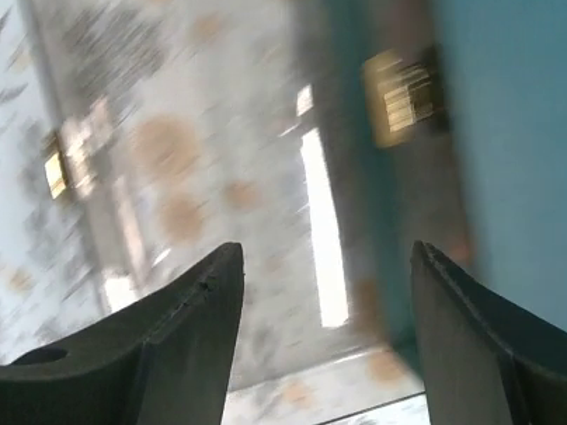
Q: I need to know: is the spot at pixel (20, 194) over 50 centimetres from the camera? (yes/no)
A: no
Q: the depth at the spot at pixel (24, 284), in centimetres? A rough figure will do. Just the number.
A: 34
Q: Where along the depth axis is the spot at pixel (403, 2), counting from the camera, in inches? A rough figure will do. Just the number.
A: 14
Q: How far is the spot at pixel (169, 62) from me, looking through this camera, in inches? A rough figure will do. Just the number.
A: 13
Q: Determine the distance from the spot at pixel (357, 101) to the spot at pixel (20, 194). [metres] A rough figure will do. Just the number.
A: 0.21
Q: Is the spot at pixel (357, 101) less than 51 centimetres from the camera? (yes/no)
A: yes
